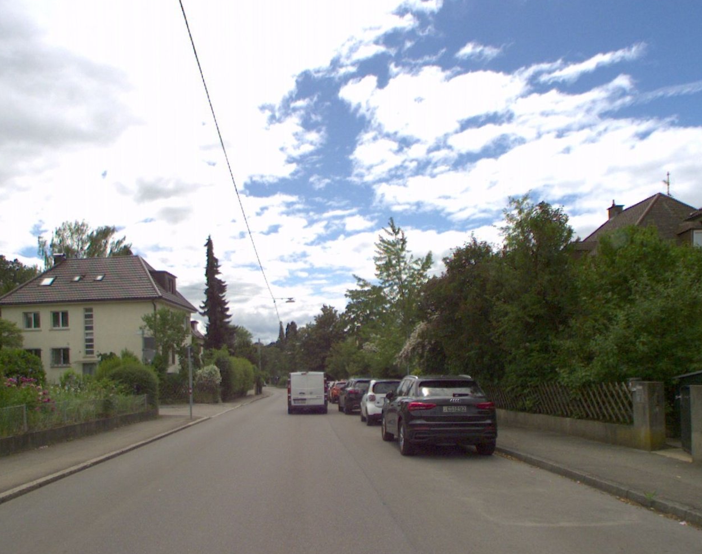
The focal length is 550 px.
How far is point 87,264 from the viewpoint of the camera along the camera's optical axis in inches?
1648

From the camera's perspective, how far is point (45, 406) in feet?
41.3

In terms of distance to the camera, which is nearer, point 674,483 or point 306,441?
point 674,483

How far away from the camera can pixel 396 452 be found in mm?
10685

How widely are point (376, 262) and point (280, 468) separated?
28.5 meters

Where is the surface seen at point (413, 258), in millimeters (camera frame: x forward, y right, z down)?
(35446, 3664, -929)

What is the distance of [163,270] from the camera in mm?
41388

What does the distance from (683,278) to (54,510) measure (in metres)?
11.4

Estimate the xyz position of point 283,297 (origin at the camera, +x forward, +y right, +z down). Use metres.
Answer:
(30.65, -3.92, 1.22)

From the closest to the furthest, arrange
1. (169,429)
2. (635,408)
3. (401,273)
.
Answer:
(635,408)
(169,429)
(401,273)

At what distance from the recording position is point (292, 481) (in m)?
7.51

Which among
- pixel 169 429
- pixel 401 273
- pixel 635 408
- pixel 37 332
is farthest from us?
pixel 37 332

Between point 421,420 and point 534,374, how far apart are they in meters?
5.63

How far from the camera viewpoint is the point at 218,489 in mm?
6874

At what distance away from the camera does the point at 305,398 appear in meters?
23.7

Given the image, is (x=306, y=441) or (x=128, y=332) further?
(x=128, y=332)

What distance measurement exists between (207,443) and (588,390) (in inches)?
335

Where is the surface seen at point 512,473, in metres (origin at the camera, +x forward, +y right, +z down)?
(8.41, 2.48, 3.01)

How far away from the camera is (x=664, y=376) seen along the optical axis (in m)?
10.9

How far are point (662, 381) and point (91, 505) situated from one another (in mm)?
10534

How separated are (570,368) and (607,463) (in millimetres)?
4545

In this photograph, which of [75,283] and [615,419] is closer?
[615,419]

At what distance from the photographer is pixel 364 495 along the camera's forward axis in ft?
21.9
